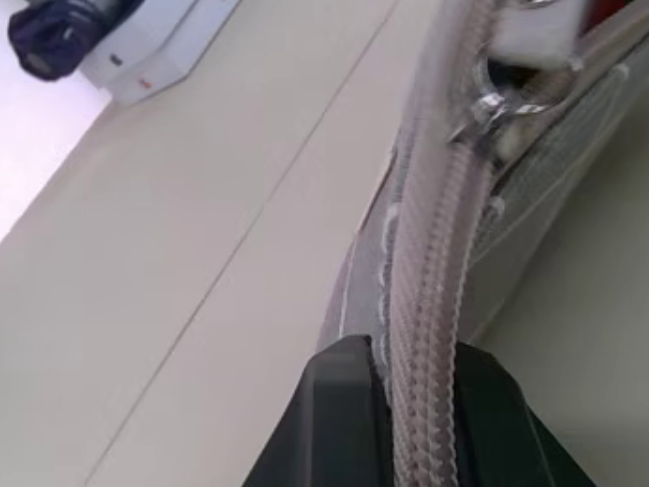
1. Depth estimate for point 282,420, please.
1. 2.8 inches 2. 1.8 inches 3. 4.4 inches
1.
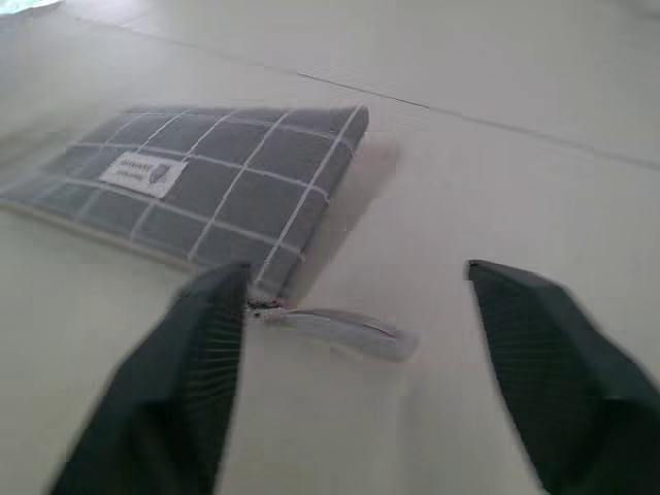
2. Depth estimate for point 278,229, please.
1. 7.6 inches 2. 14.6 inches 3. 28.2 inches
1.
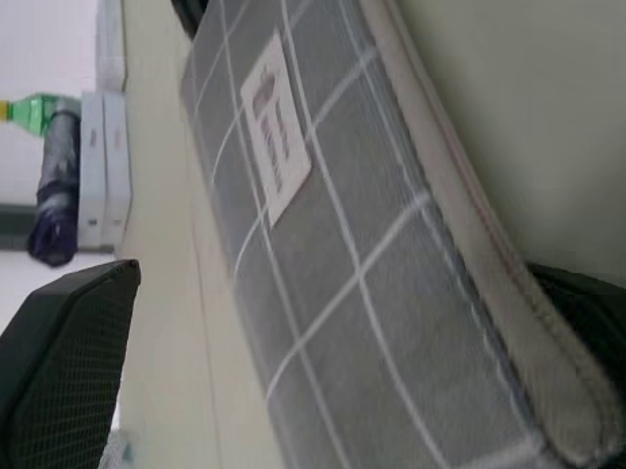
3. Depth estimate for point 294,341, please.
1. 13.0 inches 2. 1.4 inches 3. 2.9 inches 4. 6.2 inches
4.
